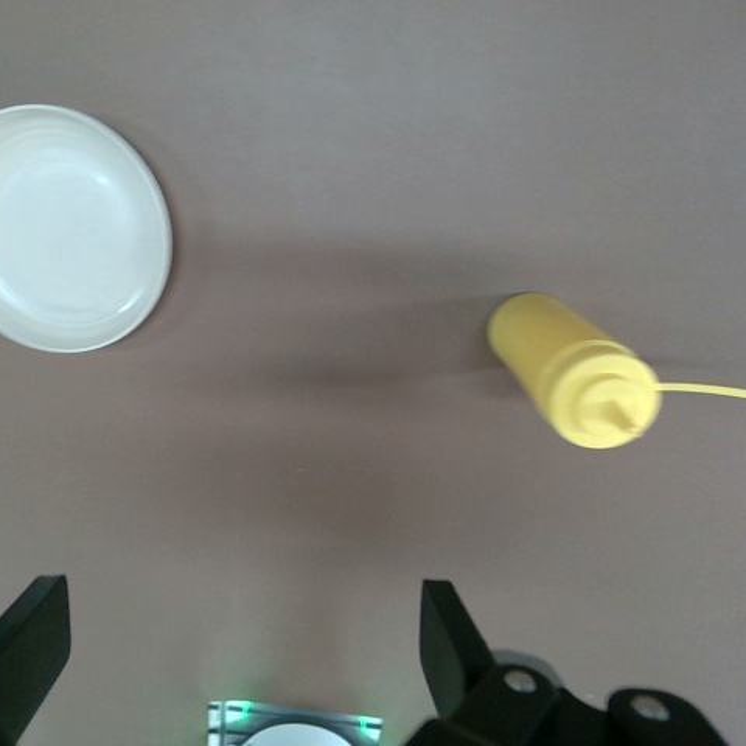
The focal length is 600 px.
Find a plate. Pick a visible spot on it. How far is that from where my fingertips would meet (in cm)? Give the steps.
Where the fingertips would meet: at (250, 594), depth ≈ 16.4 cm
Plate: at (48, 213), depth ≈ 50.2 cm
Ahead = object depth - fingertip depth = 50.2 - 16.4 = 33.8 cm
Right of the fingertips ≈ -19.1 cm
Down from the fingertips ≈ -19.6 cm
Distance = √(ahead² + right² + down²) = √(33.8² + (-19.1)² + (-19.6)²) = 43.5 cm
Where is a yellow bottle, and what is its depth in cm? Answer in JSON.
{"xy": [588, 384], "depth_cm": 34.7}
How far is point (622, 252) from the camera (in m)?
0.478
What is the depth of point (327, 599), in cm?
61.9
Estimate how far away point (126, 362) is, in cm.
54.7
